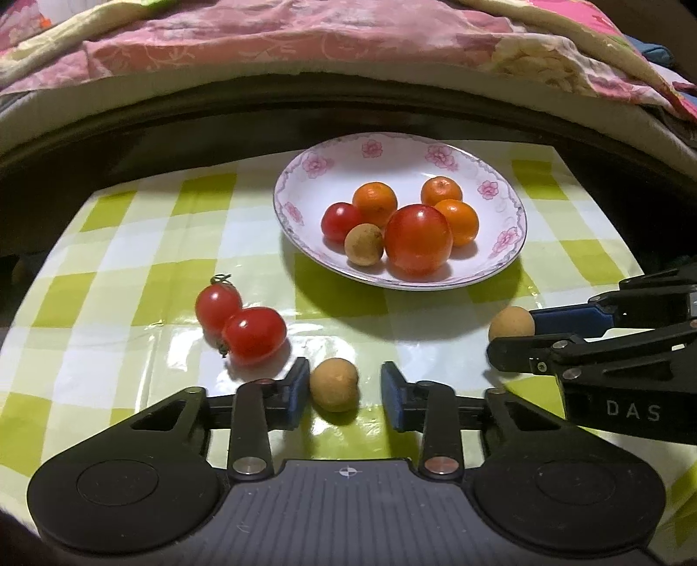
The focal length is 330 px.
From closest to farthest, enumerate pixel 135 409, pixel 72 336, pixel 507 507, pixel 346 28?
pixel 507 507
pixel 135 409
pixel 72 336
pixel 346 28

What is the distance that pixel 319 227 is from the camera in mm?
224

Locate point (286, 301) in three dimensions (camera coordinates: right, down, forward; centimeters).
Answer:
(-3.7, 0.4, 19.7)

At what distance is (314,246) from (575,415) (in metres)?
0.17

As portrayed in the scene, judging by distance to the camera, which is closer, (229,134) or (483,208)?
(483,208)

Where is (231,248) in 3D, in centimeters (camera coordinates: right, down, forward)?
(-8.4, -3.3, 22.3)

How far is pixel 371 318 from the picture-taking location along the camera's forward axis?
19.1 centimetres

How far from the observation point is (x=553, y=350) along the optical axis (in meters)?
0.11

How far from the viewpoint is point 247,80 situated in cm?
24.7

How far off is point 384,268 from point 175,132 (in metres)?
0.25

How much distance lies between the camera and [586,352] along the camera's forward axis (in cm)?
9.4

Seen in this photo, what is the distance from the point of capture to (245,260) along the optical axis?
0.711ft

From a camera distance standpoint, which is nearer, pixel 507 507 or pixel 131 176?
pixel 507 507

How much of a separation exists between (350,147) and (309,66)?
0.09m

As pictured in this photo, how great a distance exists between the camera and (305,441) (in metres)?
0.14

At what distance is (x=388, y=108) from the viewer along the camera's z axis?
0.27 m

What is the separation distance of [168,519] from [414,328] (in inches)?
6.44
